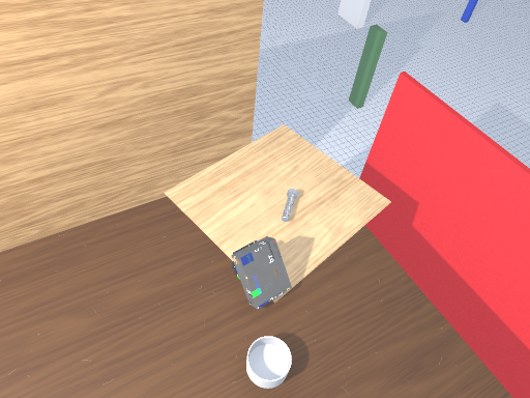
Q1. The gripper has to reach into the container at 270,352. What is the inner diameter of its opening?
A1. 9 cm

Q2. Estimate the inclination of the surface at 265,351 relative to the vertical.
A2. 90°

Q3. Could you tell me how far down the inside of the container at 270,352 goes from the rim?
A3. 4 cm

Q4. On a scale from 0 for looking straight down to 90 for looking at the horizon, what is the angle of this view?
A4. 41°

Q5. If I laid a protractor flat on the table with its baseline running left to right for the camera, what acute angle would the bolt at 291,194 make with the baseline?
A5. 75°

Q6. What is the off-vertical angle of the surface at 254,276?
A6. 41°

